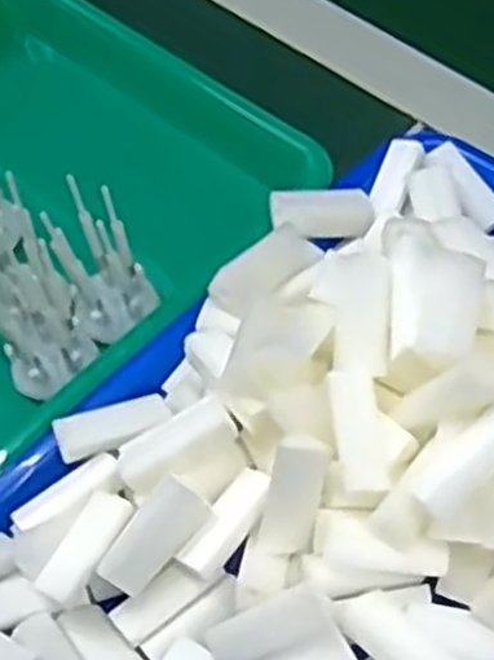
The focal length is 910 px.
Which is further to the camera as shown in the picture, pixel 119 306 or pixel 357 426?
pixel 119 306

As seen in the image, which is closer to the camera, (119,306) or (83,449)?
(83,449)

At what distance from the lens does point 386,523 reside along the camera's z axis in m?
0.322

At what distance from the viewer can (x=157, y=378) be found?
402 mm

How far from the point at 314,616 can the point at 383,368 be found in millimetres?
100

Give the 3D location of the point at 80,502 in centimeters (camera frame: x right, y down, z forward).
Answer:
(-6.4, 6.7, 35.2)

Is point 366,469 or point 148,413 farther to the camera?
point 148,413

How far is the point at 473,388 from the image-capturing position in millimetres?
320

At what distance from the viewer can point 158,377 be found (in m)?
0.403

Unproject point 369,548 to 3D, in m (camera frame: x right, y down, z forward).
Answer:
(0.045, 0.080, 0.327)

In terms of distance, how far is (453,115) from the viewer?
692 mm

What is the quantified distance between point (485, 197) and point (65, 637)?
27.3 cm

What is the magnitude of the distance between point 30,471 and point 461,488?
176 millimetres

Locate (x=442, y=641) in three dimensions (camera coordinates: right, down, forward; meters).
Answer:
(0.073, 0.115, 0.323)

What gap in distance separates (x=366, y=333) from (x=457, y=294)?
38 millimetres

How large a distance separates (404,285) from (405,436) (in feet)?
0.189

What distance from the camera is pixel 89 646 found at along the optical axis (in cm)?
33.5

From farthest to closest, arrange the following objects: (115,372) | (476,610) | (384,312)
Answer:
(115,372), (384,312), (476,610)

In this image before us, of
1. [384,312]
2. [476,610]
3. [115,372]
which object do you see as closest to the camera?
[476,610]

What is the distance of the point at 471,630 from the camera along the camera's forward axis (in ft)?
1.055

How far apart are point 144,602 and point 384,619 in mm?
93

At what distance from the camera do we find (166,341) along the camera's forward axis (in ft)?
1.340

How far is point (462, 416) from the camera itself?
326mm
